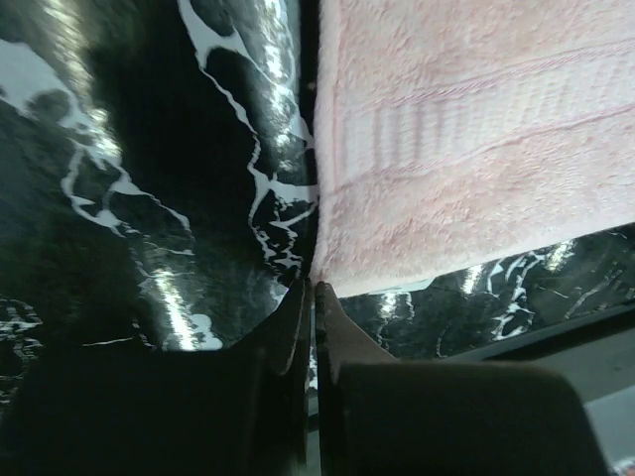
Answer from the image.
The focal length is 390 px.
Q1. How far from the camera would you say pixel (40, 237) is?
A1. roughly 4.2 inches

Q2. distance from camera to pixel (77, 153)?
A2. roughly 3.8 inches

Q3. Work out how far pixel (587, 130) is from the camera's viewpoint.
A3. roughly 5.8 inches

Q4. What depth would a depth sensor at the camera report for pixel (52, 269)?
A4. roughly 4.5 inches

Q5. What distance separates pixel (52, 269) from pixel (587, 130)?
A5. roughly 7.6 inches

Q6. Depth estimate for pixel (295, 190), please.
A6. roughly 4.9 inches

Q7. In this picture, how far from the camera is pixel (261, 181)?
A7. roughly 4.7 inches

